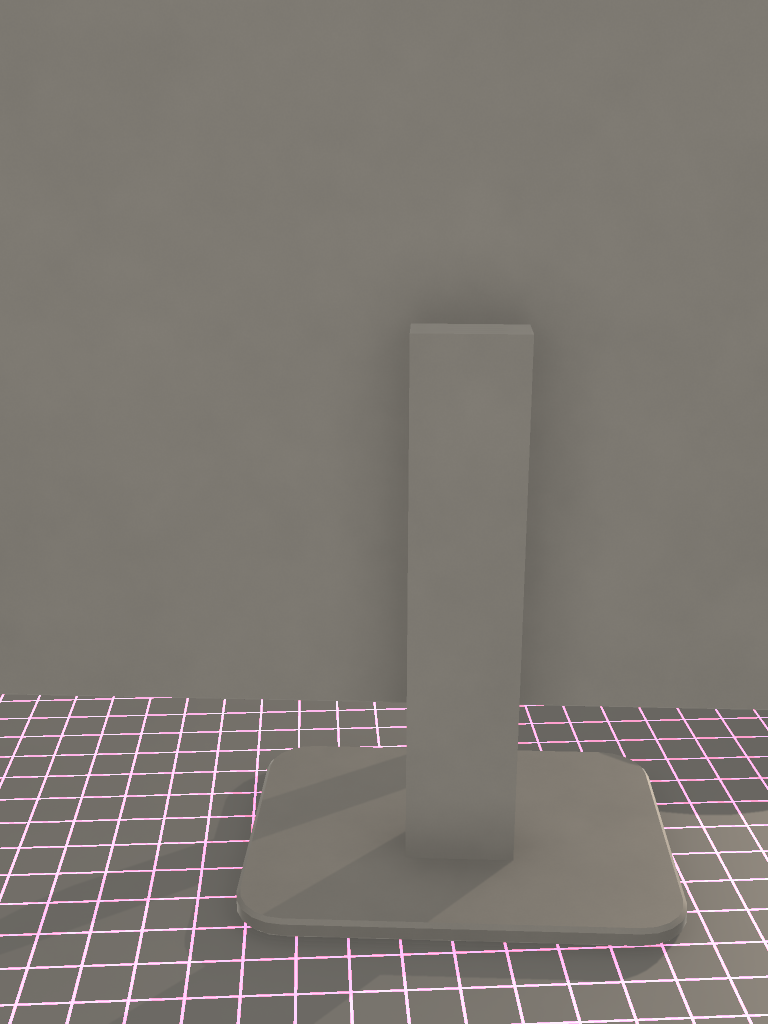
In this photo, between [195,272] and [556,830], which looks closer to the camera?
[195,272]

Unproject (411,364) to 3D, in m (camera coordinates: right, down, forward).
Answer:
(0.012, -0.066, 0.567)

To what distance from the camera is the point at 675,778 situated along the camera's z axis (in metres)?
0.742

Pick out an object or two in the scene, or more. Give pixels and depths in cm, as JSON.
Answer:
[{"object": "monitor", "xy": [395, 417], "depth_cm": 60.2}]

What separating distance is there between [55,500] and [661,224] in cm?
31.6

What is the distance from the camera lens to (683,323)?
582 mm

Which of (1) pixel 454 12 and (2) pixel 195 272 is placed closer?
(1) pixel 454 12

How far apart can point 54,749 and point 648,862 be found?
361mm

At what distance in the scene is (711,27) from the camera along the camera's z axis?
54.2 cm

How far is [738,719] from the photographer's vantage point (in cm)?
81.2

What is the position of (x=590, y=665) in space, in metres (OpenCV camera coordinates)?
(0.104, 0.077, 0.639)

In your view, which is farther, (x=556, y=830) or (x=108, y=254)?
(x=556, y=830)

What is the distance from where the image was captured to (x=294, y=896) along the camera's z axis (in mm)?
617

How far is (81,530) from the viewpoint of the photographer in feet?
2.057

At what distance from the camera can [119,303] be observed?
59.0 centimetres

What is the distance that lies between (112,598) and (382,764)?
0.648 feet

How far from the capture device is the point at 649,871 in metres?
0.637

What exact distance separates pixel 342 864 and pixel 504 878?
0.269 ft
